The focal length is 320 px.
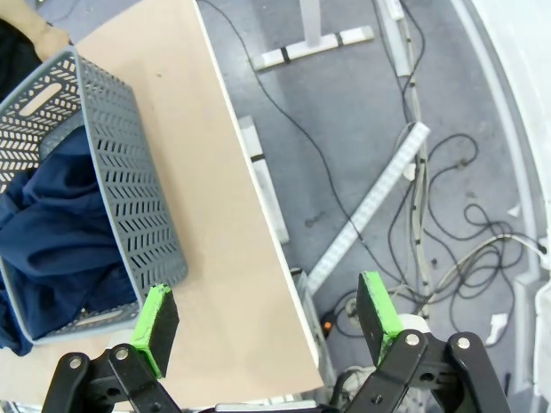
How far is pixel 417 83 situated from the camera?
1.17 m

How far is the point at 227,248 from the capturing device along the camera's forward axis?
38.0cm

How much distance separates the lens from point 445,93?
1148mm

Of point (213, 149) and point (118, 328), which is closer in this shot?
point (118, 328)

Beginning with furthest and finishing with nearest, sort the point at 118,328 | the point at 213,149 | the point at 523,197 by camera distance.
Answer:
1. the point at 523,197
2. the point at 213,149
3. the point at 118,328

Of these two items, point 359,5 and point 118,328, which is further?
point 359,5

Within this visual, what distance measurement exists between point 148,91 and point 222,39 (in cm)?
107.5

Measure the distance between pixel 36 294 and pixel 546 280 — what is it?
173.2cm

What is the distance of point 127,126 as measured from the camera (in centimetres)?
34.8

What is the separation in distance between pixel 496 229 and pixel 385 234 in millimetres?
499

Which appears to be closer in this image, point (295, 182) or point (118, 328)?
point (118, 328)

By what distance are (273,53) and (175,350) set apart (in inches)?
46.46

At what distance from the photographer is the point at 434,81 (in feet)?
3.78

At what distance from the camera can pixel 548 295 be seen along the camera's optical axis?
0.96 metres

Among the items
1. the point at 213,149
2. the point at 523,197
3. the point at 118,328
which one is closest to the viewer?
the point at 118,328

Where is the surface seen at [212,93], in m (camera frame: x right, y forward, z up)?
(-0.076, 0.373, 0.137)

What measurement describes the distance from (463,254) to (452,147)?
1.428 feet

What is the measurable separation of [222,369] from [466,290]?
117.2 centimetres

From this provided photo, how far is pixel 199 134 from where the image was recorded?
1.240 ft

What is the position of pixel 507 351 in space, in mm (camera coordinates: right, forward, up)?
(1098, 1132, -673)

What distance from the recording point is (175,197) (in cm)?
38.7

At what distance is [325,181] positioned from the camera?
4.130 feet

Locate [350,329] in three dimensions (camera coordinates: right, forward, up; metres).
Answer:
(0.316, 1.271, -0.513)
